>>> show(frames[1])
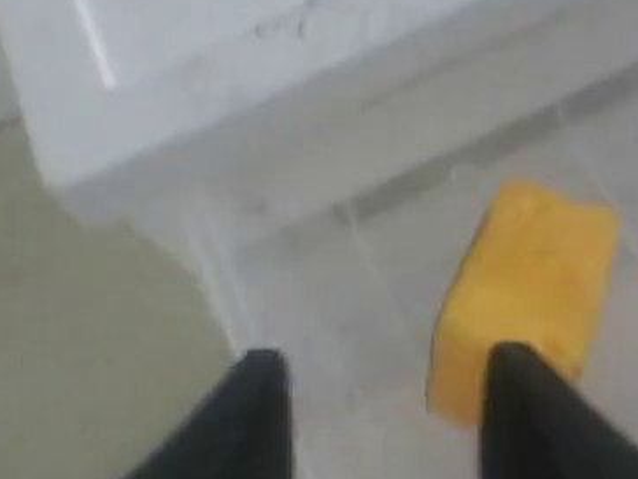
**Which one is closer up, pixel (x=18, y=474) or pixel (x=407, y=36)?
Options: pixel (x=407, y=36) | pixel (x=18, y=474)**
pixel (x=407, y=36)

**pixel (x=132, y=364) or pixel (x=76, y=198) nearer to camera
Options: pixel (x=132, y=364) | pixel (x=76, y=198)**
pixel (x=76, y=198)

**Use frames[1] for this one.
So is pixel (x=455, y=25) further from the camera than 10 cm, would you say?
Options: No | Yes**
Yes

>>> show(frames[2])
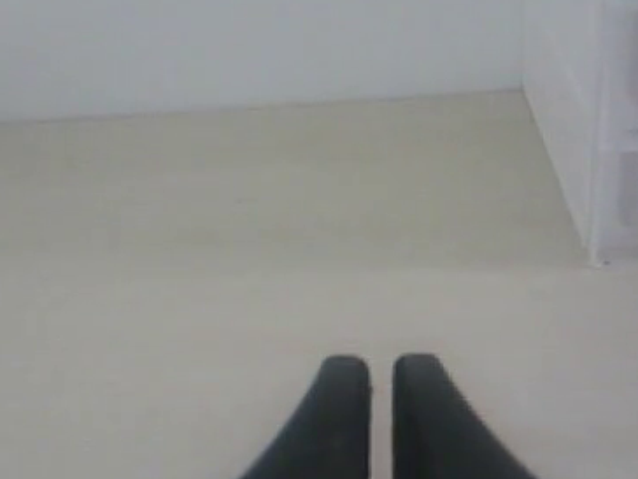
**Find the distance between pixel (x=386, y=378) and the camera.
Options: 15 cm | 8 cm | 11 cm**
11 cm

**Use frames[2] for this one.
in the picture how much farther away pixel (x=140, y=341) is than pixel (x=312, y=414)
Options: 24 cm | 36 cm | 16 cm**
36 cm

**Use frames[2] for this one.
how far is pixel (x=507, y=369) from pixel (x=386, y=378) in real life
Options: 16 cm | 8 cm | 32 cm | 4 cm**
32 cm

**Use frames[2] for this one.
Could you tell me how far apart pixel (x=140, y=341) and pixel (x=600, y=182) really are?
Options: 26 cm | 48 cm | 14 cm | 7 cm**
26 cm

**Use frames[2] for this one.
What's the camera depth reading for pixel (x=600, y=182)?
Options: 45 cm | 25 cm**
45 cm

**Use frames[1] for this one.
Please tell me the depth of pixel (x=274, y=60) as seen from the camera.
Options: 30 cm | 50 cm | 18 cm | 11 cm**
18 cm

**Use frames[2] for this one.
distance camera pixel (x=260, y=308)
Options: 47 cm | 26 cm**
47 cm

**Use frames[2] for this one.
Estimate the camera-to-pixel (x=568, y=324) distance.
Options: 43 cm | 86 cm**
43 cm

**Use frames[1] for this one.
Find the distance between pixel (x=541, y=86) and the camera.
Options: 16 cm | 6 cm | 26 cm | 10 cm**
26 cm

